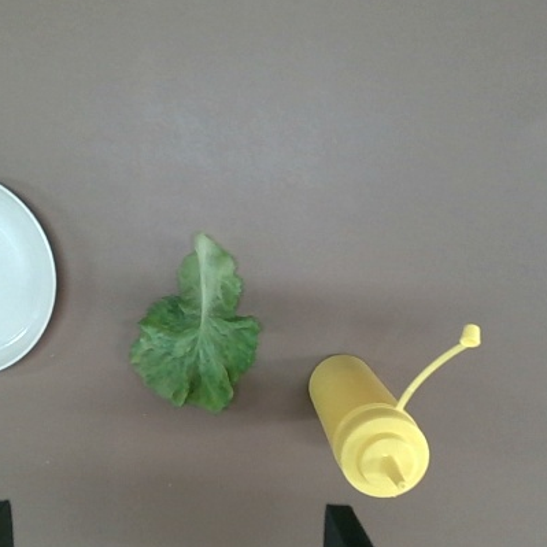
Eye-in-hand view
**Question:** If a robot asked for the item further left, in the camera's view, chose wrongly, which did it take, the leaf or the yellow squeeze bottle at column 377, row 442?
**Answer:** The yellow squeeze bottle

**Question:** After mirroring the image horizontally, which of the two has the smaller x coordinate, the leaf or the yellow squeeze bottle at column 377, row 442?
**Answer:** The yellow squeeze bottle

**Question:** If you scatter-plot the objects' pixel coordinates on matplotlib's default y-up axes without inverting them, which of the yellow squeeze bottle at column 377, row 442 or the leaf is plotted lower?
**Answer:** The leaf

